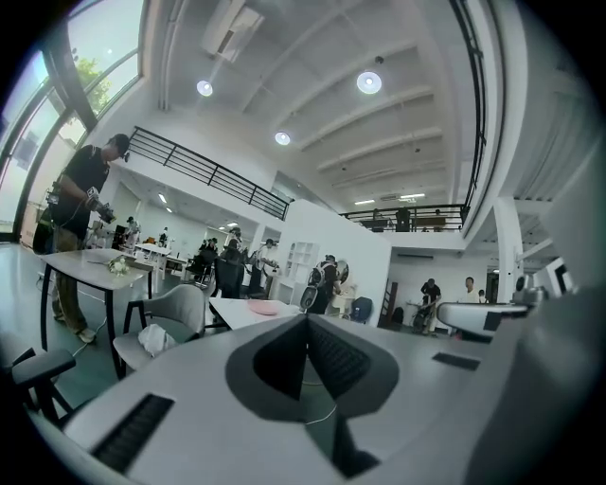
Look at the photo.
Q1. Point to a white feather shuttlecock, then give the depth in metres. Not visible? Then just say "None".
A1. None

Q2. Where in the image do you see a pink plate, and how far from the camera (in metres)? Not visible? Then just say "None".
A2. (263,308), 1.02 m

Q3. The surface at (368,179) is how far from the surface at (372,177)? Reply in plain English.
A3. The surface at (372,177) and the surface at (368,179) sit about 0.34 m from each other.

